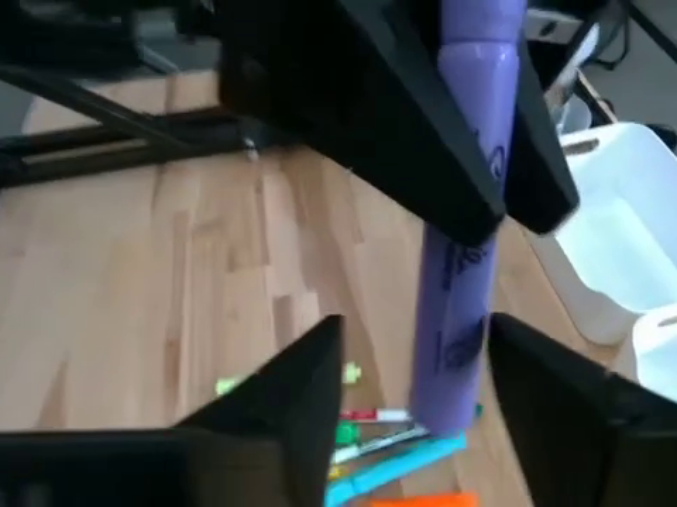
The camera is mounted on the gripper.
Tell me the distance from the camera to the purple marker located at (461, 268).
A) 9.7 cm
B) 5.8 cm
Answer: A)
From where this photo was taken, how far away is point (557, 245)?
A) 57.5 cm
B) 83.5 cm
C) 39.7 cm
D) 121.2 cm
Answer: C)
Would point (381, 373) be farther from the viewpoint than point (255, 261)?
A) No
B) Yes
Answer: A)
Which is nearer in depth, point (167, 162) or point (200, 465)?
A) point (200, 465)
B) point (167, 162)
Answer: A)
What's the distance to point (638, 241) from the camera position?
A) 14.1 cm
B) 44.5 cm
C) 25.0 cm
Answer: B)
Would you say point (105, 351) sits under 67 cm away from the camera?
A) No
B) Yes
Answer: B)
